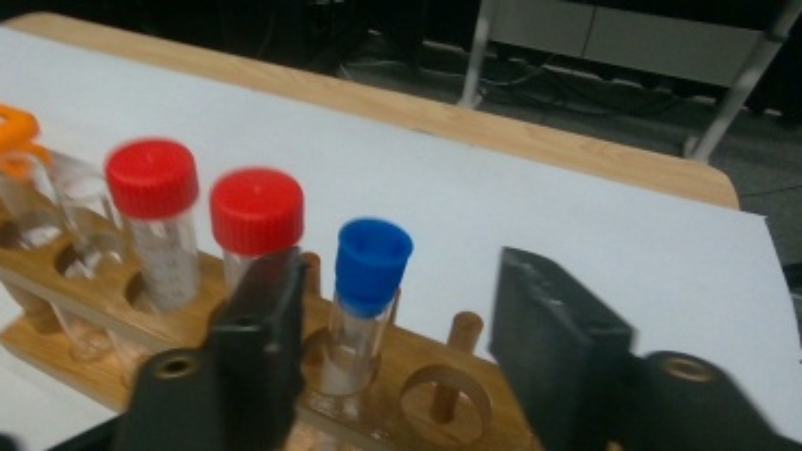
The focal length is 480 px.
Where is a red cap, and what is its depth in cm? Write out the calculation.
Position in the image: (258, 199)
Edges: (212, 211), (301, 211)
Size in pixels = 301 − 212 = 89 px
Physical size ≈ 1.9 cm
Depth = focal length × physical size / size in pixels = 480 × 1.9 / 89 = 10.2 cm
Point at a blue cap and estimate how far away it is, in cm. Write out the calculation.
Position in the image: (378, 245)
Edges: (368, 317), (376, 222)
Size in pixels = √((376 − 368)² + (317 − 222)²) = 95 px
Physical size ≈ 2.2 cm
Depth = focal length × physical size / size in pixels = 480 × 2.2 / 95 = 11.1 cm
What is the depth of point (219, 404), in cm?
6.2
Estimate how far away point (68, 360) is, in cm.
20.7
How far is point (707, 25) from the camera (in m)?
1.311
